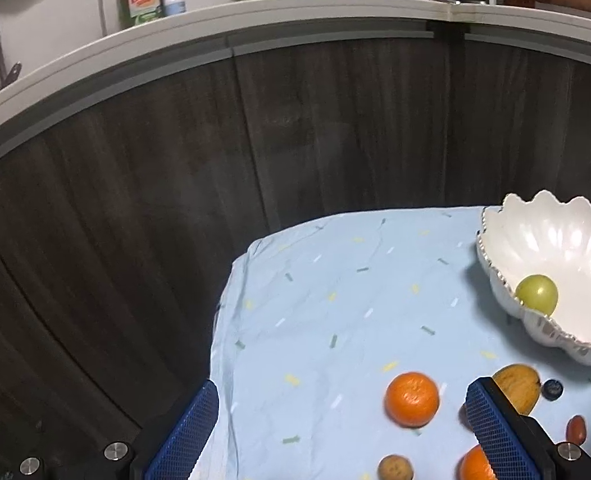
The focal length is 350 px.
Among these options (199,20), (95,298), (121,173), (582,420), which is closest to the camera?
(582,420)

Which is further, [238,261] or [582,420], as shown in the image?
[238,261]

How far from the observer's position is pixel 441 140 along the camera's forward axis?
685mm

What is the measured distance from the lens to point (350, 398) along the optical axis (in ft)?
0.895

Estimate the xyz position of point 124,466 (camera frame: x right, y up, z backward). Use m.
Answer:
(-0.044, -0.052, -0.062)

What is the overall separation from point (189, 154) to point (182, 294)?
222 mm

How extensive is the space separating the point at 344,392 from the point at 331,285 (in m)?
0.144

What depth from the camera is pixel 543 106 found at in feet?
1.487

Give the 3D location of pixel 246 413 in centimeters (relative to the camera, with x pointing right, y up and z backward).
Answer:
(-4.7, -15.1, -27.5)

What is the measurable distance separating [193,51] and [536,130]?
56.5cm

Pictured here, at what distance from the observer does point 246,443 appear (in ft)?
0.821

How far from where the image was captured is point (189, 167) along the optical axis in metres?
0.455

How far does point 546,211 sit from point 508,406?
42.6 cm

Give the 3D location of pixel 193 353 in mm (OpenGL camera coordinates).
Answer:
(-191, -202, -588)

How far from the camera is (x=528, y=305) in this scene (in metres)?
0.288

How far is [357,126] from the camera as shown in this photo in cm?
56.6

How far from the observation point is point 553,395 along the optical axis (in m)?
0.219

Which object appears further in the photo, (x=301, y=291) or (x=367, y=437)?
(x=301, y=291)

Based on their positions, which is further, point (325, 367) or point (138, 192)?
point (138, 192)

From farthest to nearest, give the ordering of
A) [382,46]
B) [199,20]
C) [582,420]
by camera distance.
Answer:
[382,46] > [199,20] > [582,420]

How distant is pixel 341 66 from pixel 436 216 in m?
0.281

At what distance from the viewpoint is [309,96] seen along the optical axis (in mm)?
499

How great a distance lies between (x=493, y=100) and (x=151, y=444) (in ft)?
2.303
